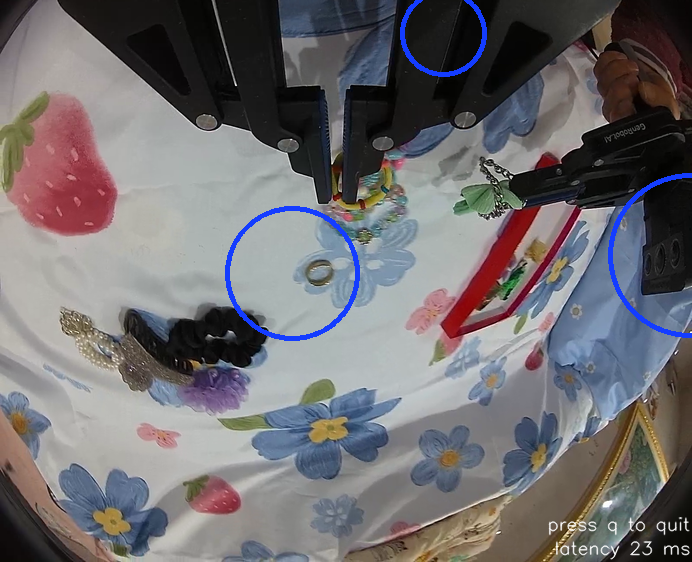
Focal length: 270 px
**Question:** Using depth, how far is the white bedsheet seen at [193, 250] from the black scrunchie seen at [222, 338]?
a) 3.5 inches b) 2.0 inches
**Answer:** a)

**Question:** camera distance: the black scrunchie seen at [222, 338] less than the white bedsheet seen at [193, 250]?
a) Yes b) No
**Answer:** b)

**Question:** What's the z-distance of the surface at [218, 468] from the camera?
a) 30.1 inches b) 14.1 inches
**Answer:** b)

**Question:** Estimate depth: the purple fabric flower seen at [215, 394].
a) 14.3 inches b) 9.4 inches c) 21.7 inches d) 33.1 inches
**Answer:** b)

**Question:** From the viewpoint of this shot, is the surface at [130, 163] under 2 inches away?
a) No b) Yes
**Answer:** a)

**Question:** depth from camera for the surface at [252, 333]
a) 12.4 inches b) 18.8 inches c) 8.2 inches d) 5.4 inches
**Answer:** c)

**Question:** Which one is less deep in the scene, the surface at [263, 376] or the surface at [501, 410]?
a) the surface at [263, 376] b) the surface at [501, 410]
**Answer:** a)

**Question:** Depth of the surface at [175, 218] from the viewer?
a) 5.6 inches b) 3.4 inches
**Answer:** a)

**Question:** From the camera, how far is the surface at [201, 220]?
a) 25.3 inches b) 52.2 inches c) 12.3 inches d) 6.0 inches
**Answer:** d)

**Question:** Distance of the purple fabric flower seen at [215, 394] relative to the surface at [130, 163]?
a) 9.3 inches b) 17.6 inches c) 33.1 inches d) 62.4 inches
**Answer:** a)

